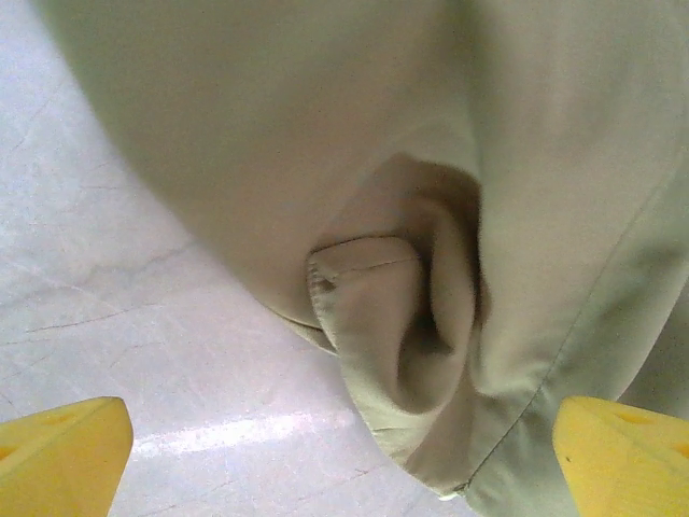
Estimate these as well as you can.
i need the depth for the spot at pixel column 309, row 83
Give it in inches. about 6.0 inches
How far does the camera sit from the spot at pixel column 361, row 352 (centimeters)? about 16.2 centimeters
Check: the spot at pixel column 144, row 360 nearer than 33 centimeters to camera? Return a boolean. true
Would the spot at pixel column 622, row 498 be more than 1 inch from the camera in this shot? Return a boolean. true
